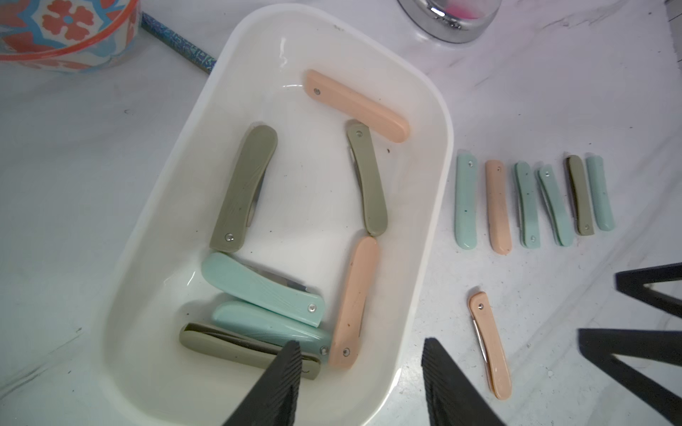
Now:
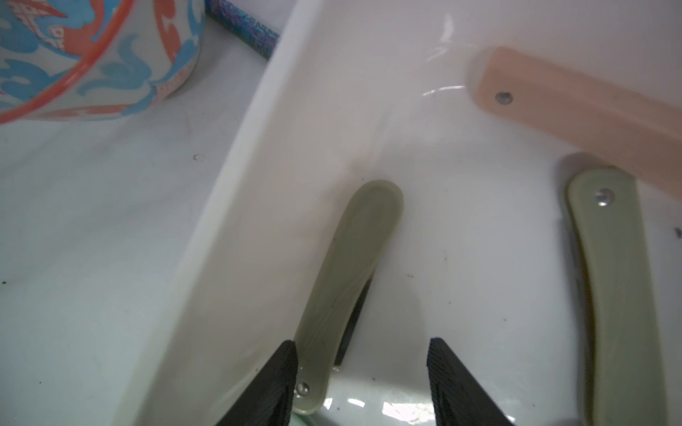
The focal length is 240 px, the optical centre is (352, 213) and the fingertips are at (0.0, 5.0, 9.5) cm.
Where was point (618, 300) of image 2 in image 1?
[367, 172]
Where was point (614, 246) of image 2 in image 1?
[364, 152]
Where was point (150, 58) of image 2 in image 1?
[118, 42]
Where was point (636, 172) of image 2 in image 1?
[369, 125]
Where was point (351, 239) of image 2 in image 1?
[251, 153]
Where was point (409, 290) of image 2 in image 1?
[285, 183]
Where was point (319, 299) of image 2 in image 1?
[235, 186]
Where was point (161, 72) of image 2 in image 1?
[119, 50]
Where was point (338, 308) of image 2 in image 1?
[247, 189]
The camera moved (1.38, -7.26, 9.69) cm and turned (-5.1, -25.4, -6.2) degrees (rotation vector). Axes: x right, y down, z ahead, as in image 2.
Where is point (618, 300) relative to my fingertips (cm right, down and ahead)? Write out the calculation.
Same point in image 1: (367, 172)
Lens distortion: small, but non-square pixels can throw off triangulation
Depth ≈ 8.2 cm
Right of the camera ≈ 9.2 cm
Down from the camera ≈ 2.8 cm
From the fingertips = (right, down, depth) − fingertips = (9.2, 2.8, 8.2) − (0.0, 5.0, 9.5) = (9.2, -2.2, -1.3) cm
Between the fingers? no
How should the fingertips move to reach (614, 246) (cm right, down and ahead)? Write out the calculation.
Same point in image 1: (364, 152)
Lens distortion: small
With the camera's turn undone = (364, 152) rotated by (5.1, 25.4, 6.2) degrees = (493, 126)
Disparity in x = 493 − 614 = -121 px
Pixels from centre = 493 − 352 = 141 px
Depth = (focal length × move right − pixels from centre × move ahead) / disparity = (240 × 1.38 − 141 × 9.69) / (-121) = (331.2 − 1366.29) / (-121) = -1035.09 / (-121) = 8.6 cm
Right of the camera = (x − centre x) × depth / focal length = (614 − 352) × 8.6 / 240 = 9.4 cm
Down from the camera = (y − centre y) × depth / focal length = (246 − 213) × 8.6 / 240 = 1.2 cm
From the fingertips = (right, down, depth) − fingertips = (9.4, 1.2, 8.6) − (0.0, 5.0, 9.5) = (9.4, -3.8, -0.9) cm
Between the fingers? no
